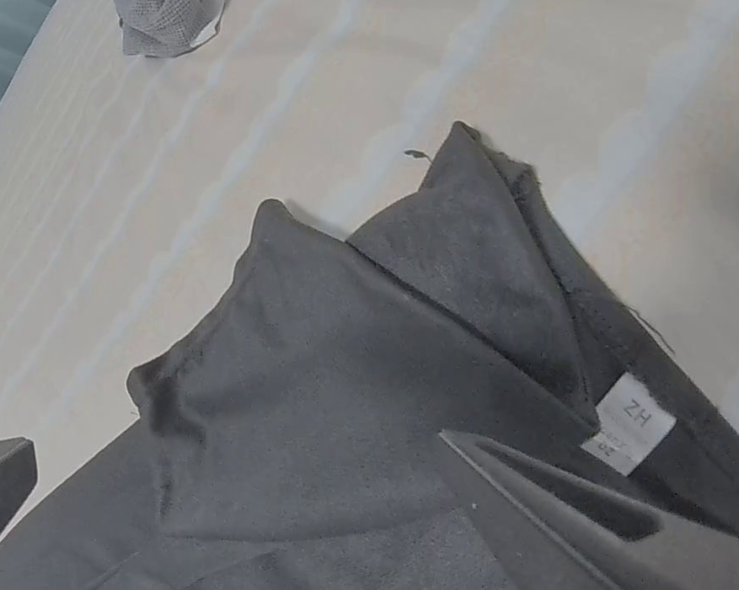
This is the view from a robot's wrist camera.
Which of the surface at (571,167) or the surface at (180,283) is the shorter distance from the camera?

The surface at (571,167)

Length of the straight line joining the surface at (468,172) and the surface at (255,142)?

About 13.0 cm

Any idea how far the surface at (180,283) is from the surface at (66,300)?

About 16.6 cm

I'd like the distance from the camera to the surface at (56,546).

About 23.3 cm

Which has the larger depth value, the surface at (255,142) or the surface at (66,300)?

The surface at (66,300)

Depth reading at the surface at (146,109)?

About 30.1 cm

Report the depth value at the surface at (468,172).

About 14.6 cm

Q: distance between the surface at (571,167) and the surface at (146,109)?

About 31.1 cm

